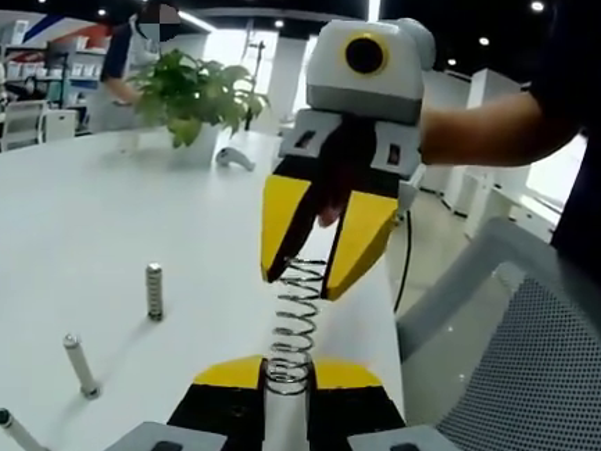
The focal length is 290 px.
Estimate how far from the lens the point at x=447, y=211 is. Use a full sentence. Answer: The camera's distance to the point at x=447, y=211 comes out to 465.0 centimeters.
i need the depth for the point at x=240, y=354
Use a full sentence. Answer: The point at x=240, y=354 lies at roughly 23.0 centimeters from the camera.
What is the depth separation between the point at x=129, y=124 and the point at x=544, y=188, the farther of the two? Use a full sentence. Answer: The distance from the camera to the point at x=544, y=188 exceeds that to the point at x=129, y=124 by 200.1 centimeters.
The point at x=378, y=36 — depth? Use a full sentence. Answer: The depth of the point at x=378, y=36 is 14.2 centimeters.
